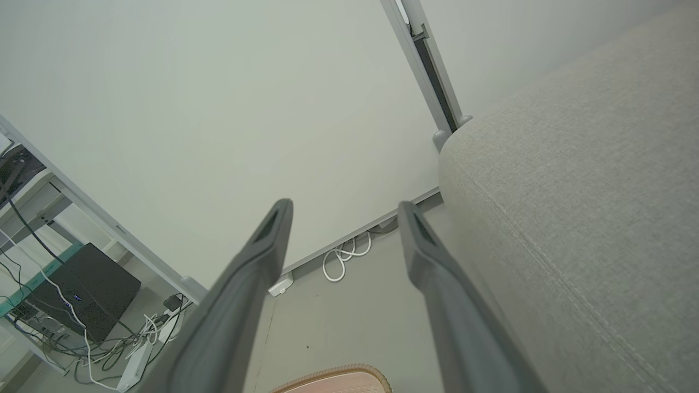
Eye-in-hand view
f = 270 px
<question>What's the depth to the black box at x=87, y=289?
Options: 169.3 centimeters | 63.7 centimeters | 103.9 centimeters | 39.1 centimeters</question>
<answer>169.3 centimeters</answer>
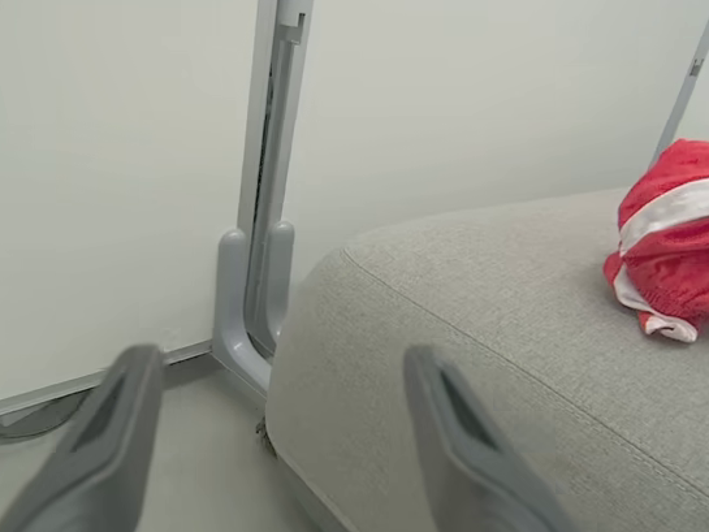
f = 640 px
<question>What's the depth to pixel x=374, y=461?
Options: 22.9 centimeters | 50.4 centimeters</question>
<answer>50.4 centimeters</answer>
